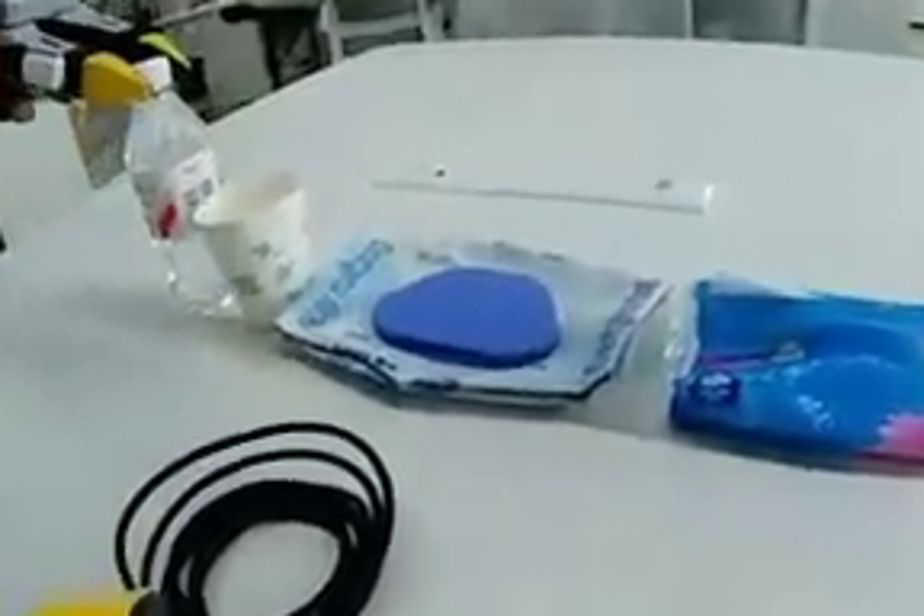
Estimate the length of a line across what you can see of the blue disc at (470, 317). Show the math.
Actual size ≈ 11.0 cm
Endpoints: (373, 317), (559, 317)
Size in the image = 559 − 373 = 186 px
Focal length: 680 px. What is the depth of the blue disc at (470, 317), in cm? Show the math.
Distance from the camera = focal length × actual size / size in the image = 680 × 11.0 / 186 = 40.2 cm
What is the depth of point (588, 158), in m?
0.61
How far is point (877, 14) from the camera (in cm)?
256.2
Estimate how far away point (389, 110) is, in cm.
83.3
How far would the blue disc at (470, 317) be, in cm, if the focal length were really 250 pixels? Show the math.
Distance from the camera = focal length × actual size / size in the image = 250 × 11.0 / 186 = 14.8 cm
